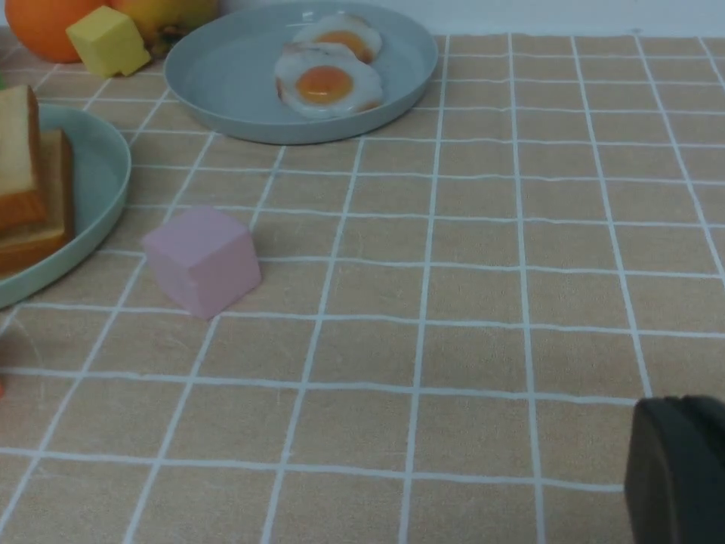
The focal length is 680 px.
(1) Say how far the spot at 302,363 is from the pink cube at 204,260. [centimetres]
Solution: approx 6.2 centimetres
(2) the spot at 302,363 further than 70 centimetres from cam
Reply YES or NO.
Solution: NO
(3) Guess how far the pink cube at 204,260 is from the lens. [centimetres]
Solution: About 30.6 centimetres.
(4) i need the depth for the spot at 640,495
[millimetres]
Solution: The depth is 101 millimetres.
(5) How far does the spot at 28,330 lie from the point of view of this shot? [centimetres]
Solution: 32.7 centimetres.
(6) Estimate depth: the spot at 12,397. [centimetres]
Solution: About 29.8 centimetres.
